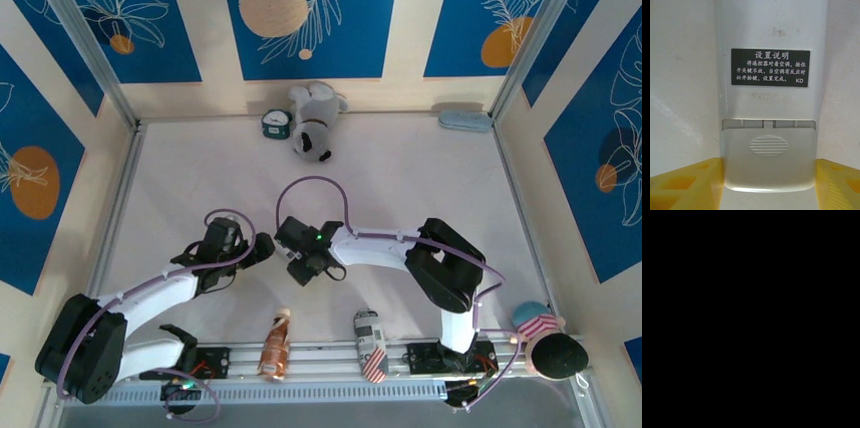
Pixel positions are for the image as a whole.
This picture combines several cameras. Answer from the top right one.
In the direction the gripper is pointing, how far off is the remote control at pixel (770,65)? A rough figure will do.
0.01 meters forward.
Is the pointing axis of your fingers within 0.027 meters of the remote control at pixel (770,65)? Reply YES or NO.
NO
